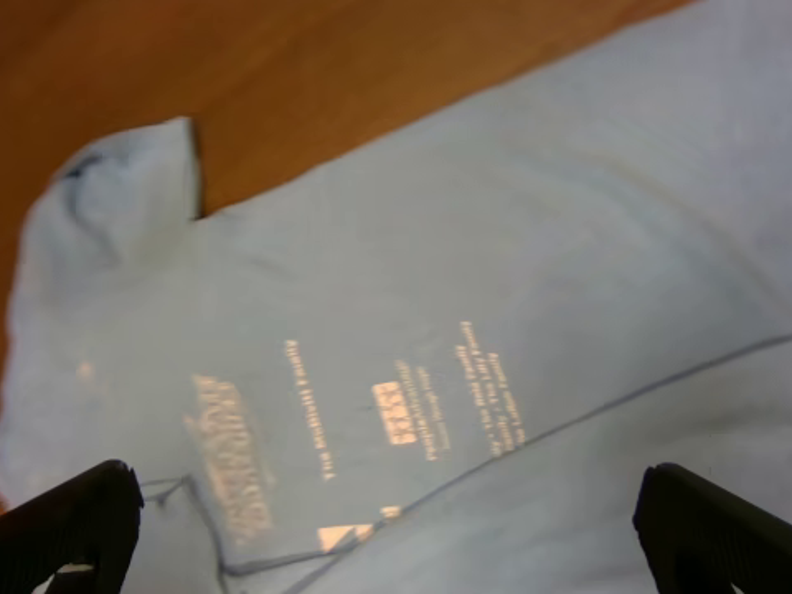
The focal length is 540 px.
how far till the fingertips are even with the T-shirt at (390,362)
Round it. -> 23 cm
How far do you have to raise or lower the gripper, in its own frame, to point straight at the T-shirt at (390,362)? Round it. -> 11 cm down
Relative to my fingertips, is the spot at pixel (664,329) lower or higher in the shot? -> higher
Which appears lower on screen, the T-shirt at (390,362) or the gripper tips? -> the gripper tips
